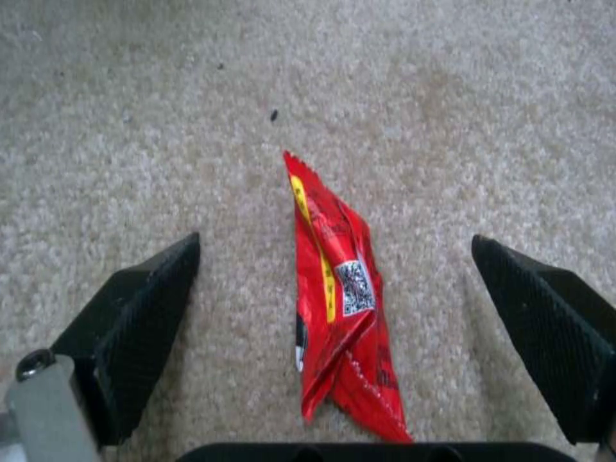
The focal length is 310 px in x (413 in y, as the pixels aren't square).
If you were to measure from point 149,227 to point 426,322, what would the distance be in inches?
4.37

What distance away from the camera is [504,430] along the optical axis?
11.1 centimetres

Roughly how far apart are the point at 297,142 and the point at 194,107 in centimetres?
4.9

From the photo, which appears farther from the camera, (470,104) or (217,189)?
(470,104)

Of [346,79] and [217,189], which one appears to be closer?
[217,189]

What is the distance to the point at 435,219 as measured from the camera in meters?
0.143

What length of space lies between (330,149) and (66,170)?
0.109m

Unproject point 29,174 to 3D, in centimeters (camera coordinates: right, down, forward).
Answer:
(-10.7, -1.6, 11.8)

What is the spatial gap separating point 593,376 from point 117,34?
0.205 metres

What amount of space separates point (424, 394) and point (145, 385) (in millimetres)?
91

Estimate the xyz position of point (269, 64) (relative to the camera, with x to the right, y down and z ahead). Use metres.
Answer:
(-0.020, -0.066, 0.164)

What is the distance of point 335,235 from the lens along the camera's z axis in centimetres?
10.2

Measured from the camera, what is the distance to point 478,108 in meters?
0.180

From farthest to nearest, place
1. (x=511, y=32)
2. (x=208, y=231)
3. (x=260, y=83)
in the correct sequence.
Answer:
1. (x=511, y=32)
2. (x=260, y=83)
3. (x=208, y=231)

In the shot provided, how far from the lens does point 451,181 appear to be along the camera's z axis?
0.505 feet

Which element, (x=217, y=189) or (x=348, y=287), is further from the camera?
(x=217, y=189)

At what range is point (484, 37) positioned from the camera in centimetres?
21.2

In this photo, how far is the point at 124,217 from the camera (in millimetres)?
118

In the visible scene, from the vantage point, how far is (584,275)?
0.476 feet

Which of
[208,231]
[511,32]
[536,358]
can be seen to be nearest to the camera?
[536,358]

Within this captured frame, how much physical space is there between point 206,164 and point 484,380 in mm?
129

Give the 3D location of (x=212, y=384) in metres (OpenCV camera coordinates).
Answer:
(-0.031, 0.038, 0.102)

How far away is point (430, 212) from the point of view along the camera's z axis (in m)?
0.144
